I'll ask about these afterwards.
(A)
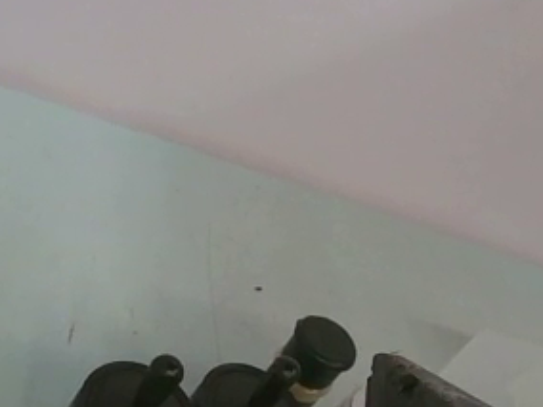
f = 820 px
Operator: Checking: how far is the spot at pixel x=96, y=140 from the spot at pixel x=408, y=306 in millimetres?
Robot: about 313 millimeters
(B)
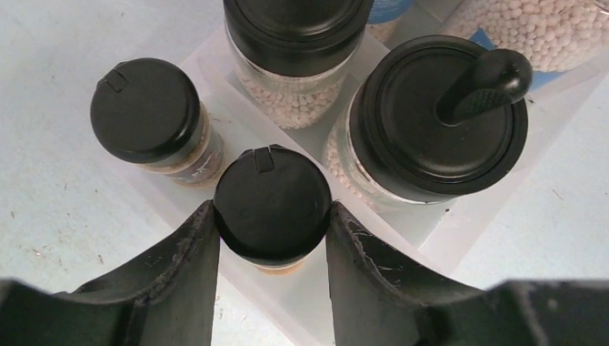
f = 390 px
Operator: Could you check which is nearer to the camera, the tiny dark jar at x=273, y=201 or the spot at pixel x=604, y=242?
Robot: the tiny dark jar at x=273, y=201
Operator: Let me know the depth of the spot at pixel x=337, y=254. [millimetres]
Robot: about 113 millimeters
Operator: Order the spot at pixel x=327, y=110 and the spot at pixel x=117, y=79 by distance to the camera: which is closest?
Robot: the spot at pixel x=117, y=79
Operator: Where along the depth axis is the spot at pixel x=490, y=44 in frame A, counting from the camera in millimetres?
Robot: about 758 millimeters
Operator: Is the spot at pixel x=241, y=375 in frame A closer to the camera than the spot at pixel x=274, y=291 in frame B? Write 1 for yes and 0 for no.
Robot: 0
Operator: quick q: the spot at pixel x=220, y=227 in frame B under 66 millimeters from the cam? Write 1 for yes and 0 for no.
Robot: 0
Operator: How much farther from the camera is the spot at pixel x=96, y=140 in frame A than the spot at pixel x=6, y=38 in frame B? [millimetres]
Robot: 472 millimeters
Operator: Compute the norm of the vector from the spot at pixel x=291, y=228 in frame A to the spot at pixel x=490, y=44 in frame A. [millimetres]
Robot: about 230 millimeters
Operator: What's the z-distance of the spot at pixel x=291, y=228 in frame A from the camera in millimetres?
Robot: about 760 millimeters
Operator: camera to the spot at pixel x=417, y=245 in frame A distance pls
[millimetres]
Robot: about 841 millimeters
